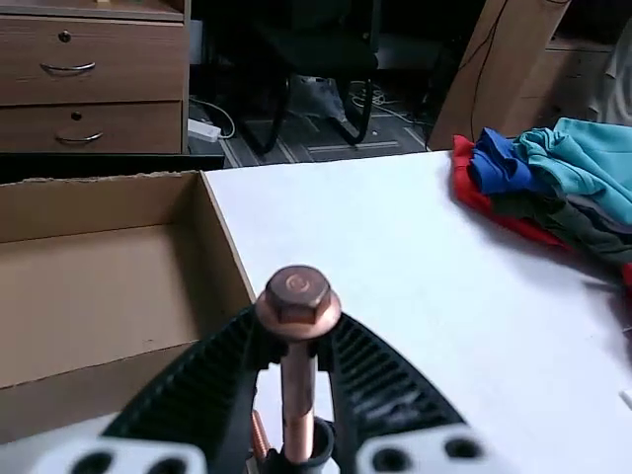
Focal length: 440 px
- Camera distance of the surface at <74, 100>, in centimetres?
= 103.4
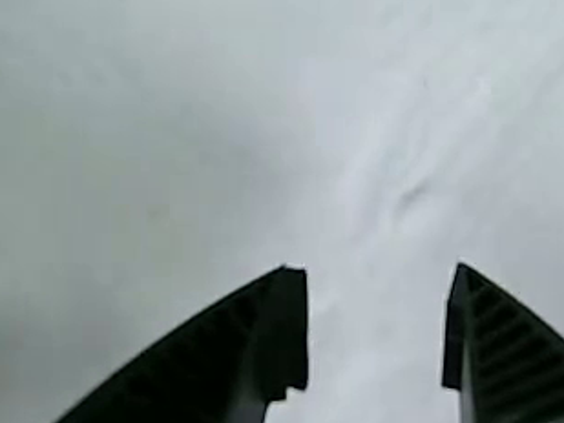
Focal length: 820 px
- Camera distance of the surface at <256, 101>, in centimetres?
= 19.5
